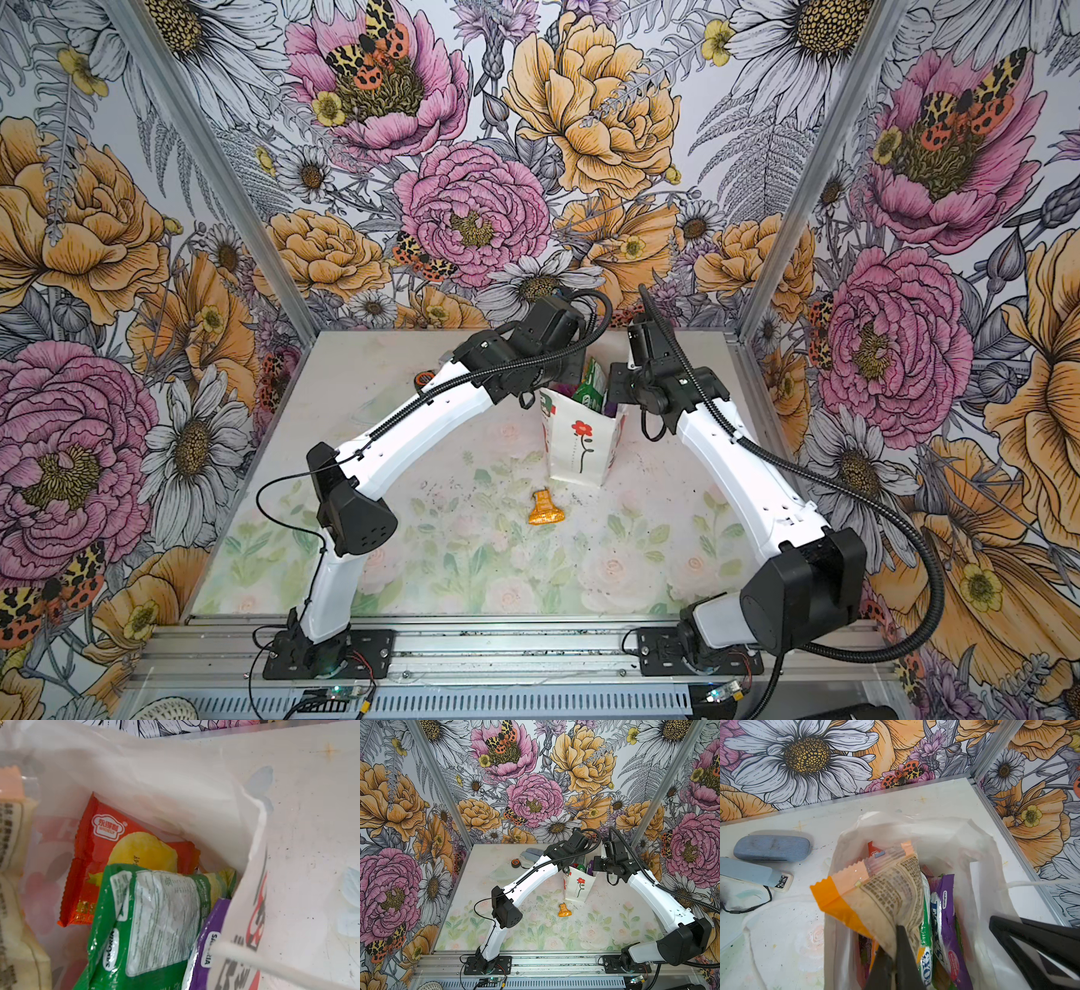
Q1. How far does the point at (x=83, y=822) lie from the point of view of this shot? In millimeters, please. Just the number.
A1. 198

Q2. distance from the point at (x=281, y=898) to the point at (x=133, y=876)? In millimeters, please. Just the number.
A2. 239

Q3. Is the point at (x=315, y=812) further back in the scene than the point at (x=133, y=876)? True or false?
A3. True.

Q4. Does the point at (x=281, y=898) appear closer to the camera than the point at (x=225, y=981) in this picture? True or false?
A4. False.

Q5. How far does the camera sit from the point at (x=0, y=796)? In millimeters, please. Just the number.
A5. 109

Q6. How far is the point at (x=79, y=900) from me, looking through this camera? In millimeters, please. Just the number.
A6. 196

Q7. In the actual world, the point at (x=315, y=812) is how far from the point at (x=79, y=900)? In millimeters, please. Just the number.
A7. 323

Q8. What's the 3D distance the point at (x=83, y=822) to the point at (x=225, y=981)? In millimeters, please. Just the number.
A8. 147

